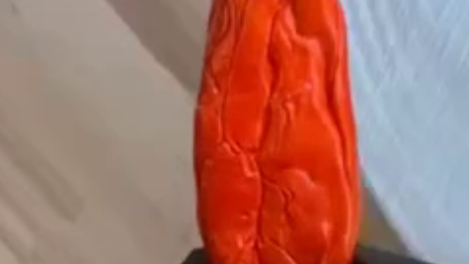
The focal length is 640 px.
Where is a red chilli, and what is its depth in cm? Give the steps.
Pixel: (274, 144)
Edge pixels: (197, 168), (356, 160)
Apparent size = √((356 − 197)² + (168 − 160)²) = 159 px
True size ≈ 2.2 cm
Depth = focal length × true size ÷ apparent size = 640 × 2.2 ÷ 159 = 8.9 cm
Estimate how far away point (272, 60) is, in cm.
8.9
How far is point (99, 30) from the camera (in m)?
0.203
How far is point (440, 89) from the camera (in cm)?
18.8
